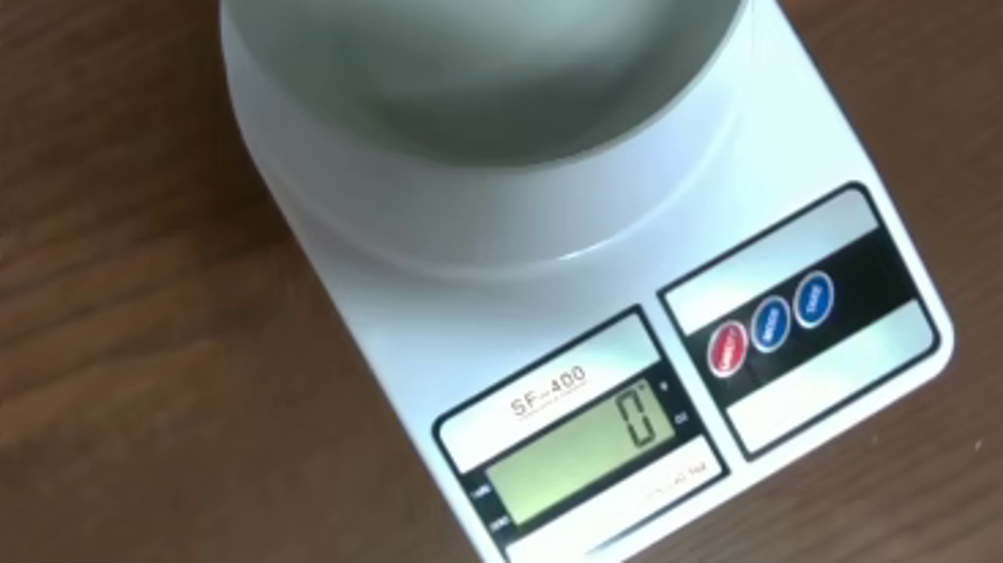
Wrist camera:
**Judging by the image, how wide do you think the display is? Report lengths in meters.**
around 0.019 metres

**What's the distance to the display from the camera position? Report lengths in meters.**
around 0.251 metres

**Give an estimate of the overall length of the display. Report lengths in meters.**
around 0.052 metres

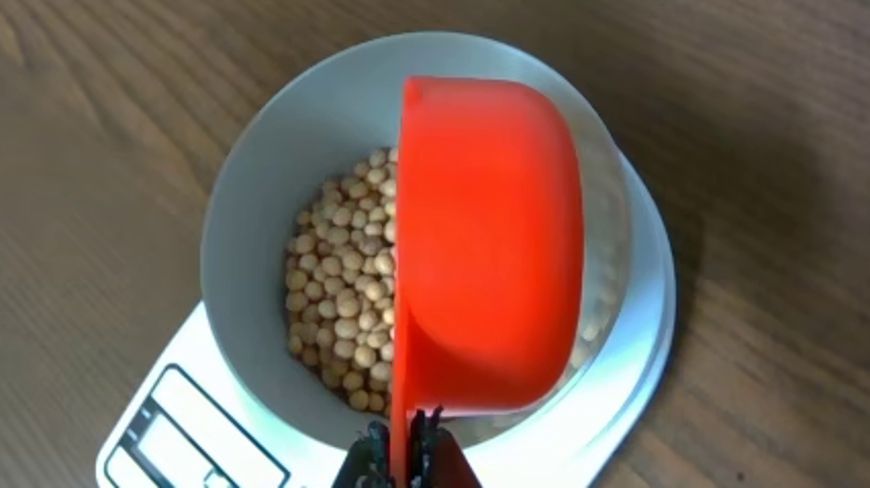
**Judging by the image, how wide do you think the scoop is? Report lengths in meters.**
around 0.028 metres

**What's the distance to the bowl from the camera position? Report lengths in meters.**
around 0.213 metres

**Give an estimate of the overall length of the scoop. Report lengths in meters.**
around 0.055 metres

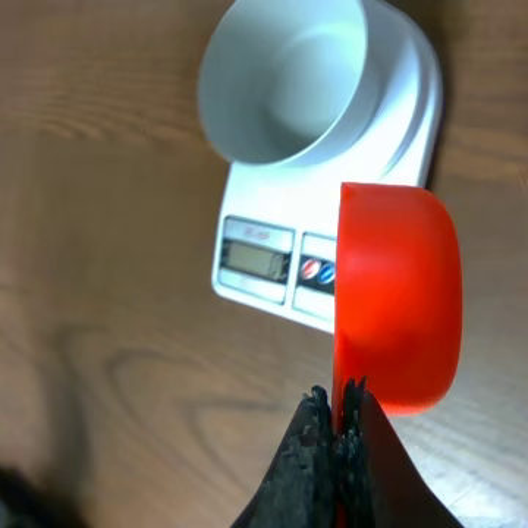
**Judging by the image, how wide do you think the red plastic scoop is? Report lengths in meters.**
around 0.029 metres

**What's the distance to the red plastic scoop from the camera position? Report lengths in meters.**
around 0.106 metres

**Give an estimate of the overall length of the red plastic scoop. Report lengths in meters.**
around 0.056 metres

